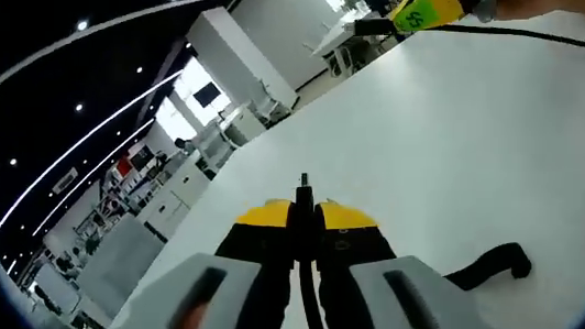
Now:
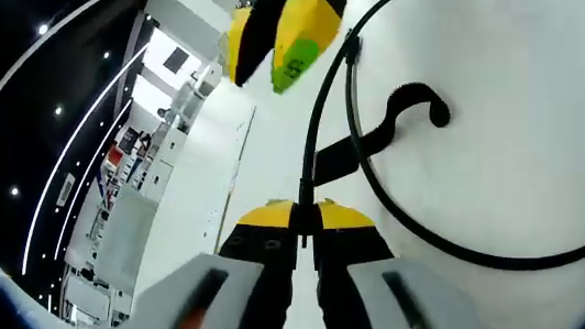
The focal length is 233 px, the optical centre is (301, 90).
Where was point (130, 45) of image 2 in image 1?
[164, 67]
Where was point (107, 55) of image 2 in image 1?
[139, 70]
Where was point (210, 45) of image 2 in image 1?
[243, 88]
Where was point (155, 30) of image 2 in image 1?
[192, 59]
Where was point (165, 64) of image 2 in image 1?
[195, 95]
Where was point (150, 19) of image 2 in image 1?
[189, 47]
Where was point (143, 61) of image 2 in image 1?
[174, 85]
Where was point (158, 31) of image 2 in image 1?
[195, 61]
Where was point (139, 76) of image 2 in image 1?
[166, 98]
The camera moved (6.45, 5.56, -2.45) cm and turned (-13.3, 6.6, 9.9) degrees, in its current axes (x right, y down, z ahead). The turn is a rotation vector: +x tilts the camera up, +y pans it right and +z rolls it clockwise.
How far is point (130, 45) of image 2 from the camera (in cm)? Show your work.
In image 1: (164, 67)
Lens distortion: too large to triangulate
Depth by eye ≈ 431.1 cm
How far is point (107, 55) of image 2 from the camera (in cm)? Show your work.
In image 1: (139, 70)
Lens distortion: too large to triangulate
Depth by eye ≈ 344.2 cm
